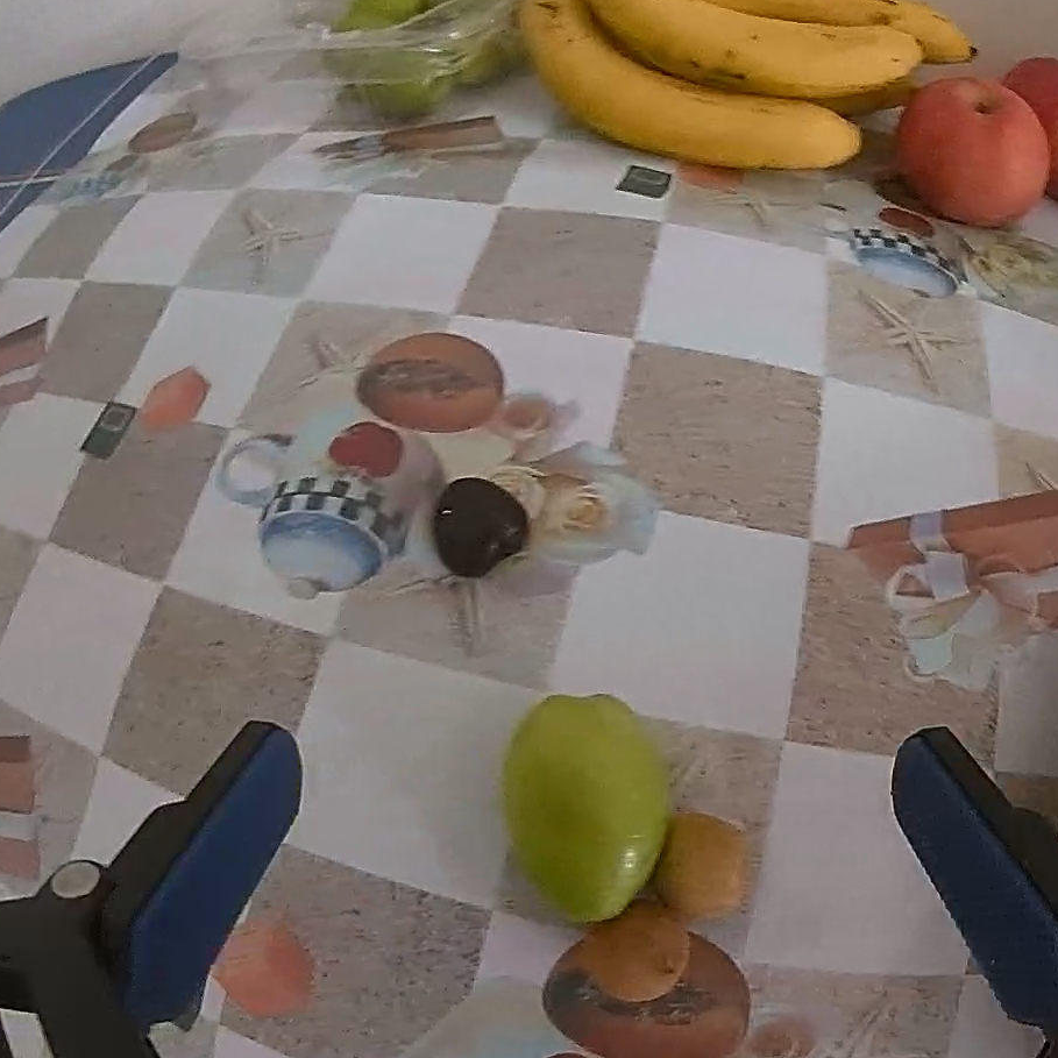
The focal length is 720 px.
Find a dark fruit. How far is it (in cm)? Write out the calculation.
Location: (477, 531)
Endpoints: (448, 484), (502, 563)
Apparent span = √((502 - 448)² + (563 - 484)²) = 96 px
Actual span ≈ 2.6 cm
Depth = focal length × actual span / apparent span = 720 × 2.6 / 96 = 19.5 cm
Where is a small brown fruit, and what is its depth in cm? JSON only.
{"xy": [633, 957], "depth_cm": 14.0}
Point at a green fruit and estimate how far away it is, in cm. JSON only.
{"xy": [581, 778], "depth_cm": 14.6}
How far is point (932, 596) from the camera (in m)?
0.20
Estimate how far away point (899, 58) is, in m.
0.24
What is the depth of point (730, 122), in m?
0.26
